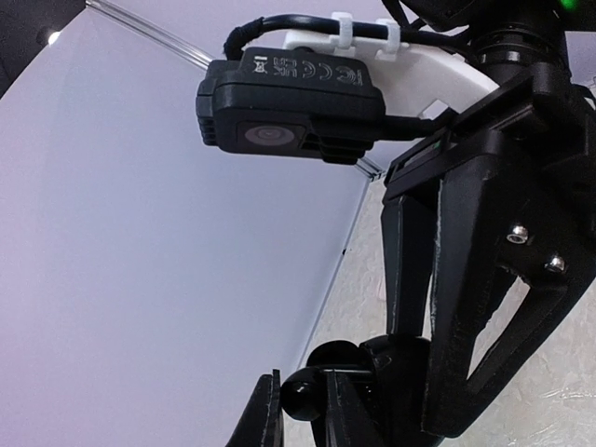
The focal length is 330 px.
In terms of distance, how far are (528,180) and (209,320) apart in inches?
26.71

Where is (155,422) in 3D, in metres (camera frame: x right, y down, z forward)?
(-0.306, 0.421, 0.565)

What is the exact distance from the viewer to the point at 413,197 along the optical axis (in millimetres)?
116

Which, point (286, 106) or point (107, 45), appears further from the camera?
point (107, 45)

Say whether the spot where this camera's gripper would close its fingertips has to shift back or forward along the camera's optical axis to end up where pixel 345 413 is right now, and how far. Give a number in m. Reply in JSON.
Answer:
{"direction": "back", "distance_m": 0.026}

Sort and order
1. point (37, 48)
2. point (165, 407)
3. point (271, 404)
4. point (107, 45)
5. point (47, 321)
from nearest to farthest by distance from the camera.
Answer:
point (271, 404) < point (47, 321) < point (165, 407) < point (107, 45) < point (37, 48)

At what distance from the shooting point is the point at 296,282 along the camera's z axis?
0.768 meters

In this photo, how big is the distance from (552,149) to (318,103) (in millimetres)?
69

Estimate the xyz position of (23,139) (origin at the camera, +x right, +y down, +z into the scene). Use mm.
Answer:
(-609, -187, 531)

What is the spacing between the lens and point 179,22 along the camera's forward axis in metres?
0.658

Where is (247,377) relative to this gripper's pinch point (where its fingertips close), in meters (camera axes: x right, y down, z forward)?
(-0.117, 0.291, 0.580)

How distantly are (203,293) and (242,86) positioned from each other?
644 millimetres

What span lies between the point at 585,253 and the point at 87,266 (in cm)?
72.2

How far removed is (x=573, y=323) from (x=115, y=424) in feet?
2.613

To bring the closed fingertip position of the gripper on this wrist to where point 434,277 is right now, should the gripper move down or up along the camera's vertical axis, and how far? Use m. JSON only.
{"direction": "up", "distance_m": 0.035}

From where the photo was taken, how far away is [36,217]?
53.1cm

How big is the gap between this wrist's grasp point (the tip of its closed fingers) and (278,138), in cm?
7.7

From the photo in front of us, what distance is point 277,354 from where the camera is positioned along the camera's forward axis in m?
0.716

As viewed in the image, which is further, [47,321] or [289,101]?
[47,321]

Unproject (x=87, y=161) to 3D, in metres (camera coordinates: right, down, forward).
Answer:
(-0.455, -0.134, 0.597)

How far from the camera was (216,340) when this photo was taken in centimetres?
66.3

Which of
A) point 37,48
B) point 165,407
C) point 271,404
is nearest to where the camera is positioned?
point 271,404

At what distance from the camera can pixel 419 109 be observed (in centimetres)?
10.4

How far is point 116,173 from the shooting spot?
0.625 meters

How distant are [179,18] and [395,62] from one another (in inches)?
30.47

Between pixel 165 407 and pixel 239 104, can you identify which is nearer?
pixel 239 104

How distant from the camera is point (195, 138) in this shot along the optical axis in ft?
2.352
